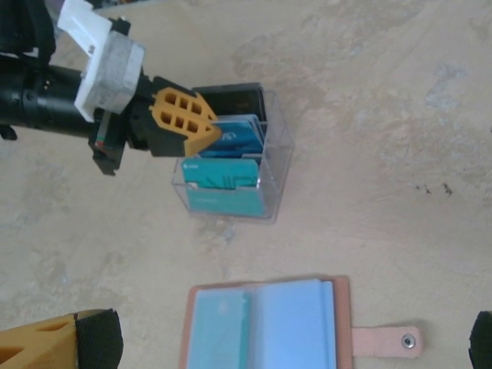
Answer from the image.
> If the gripper's fingertips can travel only 50 centimeters, is the teal card seen at x=215, y=347 out of reach? Return a boolean.
false
> Along the gripper's pointing axis, does a displacement of 30 centimeters leave the fingertips short of the plane level with the card holder seen at x=267, y=347? Return a boolean.
false
> So in this frame, is the gripper off to the right or the left of the card holder seen at x=267, y=347?
right
